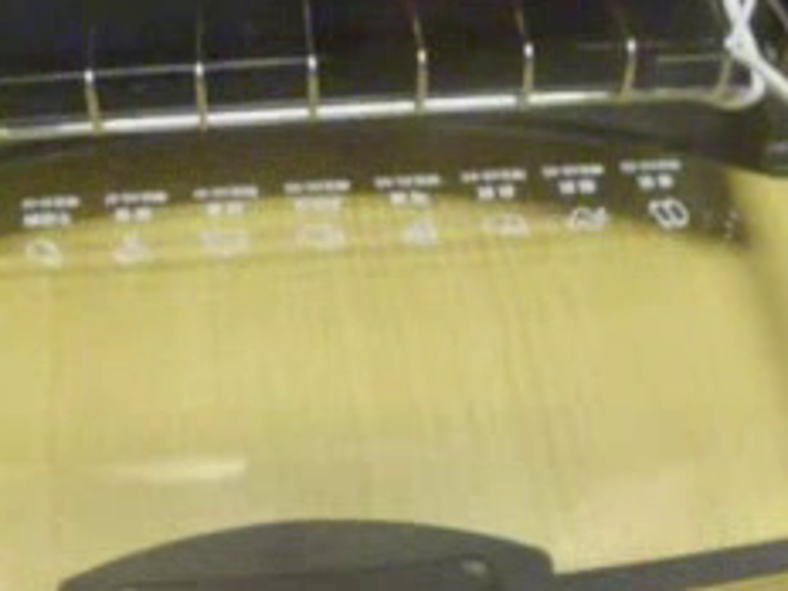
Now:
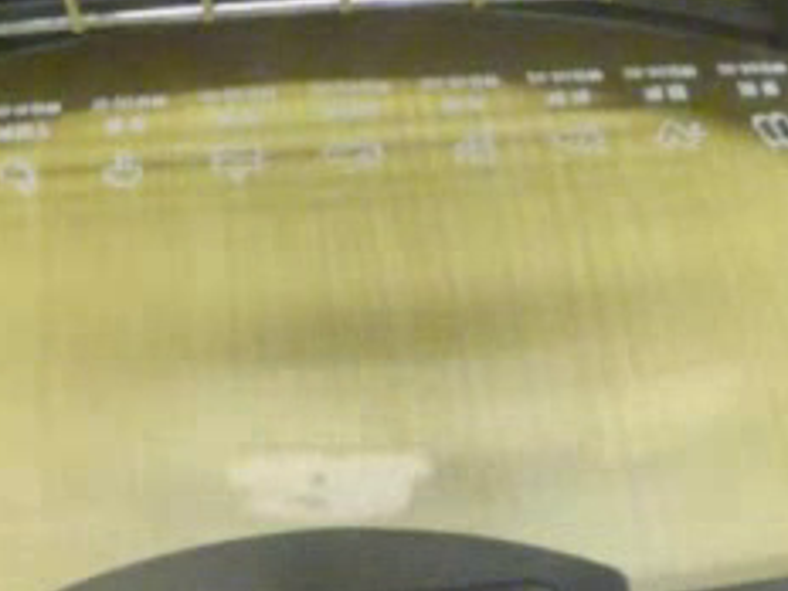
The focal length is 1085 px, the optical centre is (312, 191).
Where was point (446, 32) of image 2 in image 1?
[394, 139]
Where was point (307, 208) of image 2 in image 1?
[282, 290]
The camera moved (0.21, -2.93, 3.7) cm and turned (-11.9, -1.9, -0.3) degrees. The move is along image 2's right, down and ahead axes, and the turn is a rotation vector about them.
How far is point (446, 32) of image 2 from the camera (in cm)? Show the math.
Same point in image 1: (394, 139)
Lens distortion: too large to triangulate
Depth ≈ 22.4 cm
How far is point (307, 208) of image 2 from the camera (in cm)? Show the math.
Same point in image 1: (282, 290)
Lens distortion: too large to triangulate
Depth ≈ 20.8 cm
